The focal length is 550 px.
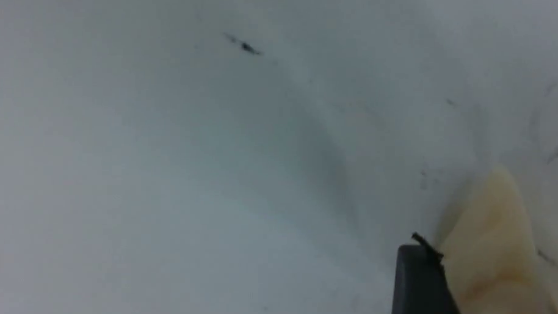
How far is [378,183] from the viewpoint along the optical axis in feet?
0.456

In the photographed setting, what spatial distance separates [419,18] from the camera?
5.30 inches

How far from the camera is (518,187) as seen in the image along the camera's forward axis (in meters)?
0.144

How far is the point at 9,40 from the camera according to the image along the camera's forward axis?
0.120 meters

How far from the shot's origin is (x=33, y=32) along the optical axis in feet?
0.395

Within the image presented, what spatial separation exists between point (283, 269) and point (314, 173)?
0.083 ft

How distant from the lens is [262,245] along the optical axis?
13.6cm

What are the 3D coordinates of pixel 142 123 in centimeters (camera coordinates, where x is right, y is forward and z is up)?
(-3.1, 12.7, 0.8)

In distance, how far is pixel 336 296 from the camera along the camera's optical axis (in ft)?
0.465

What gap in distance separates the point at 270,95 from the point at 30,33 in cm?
5.4

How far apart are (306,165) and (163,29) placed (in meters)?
0.046

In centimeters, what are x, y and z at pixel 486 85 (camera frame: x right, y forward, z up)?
(5.3, 14.0, 1.8)

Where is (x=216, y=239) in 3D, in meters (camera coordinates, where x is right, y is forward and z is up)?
(-0.015, 0.134, -0.020)

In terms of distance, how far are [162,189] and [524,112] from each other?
9.5 centimetres

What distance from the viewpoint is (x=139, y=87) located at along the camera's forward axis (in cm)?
12.6

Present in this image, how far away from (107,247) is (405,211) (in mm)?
73

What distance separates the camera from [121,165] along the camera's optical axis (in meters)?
0.128

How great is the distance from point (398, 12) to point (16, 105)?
9.0 centimetres
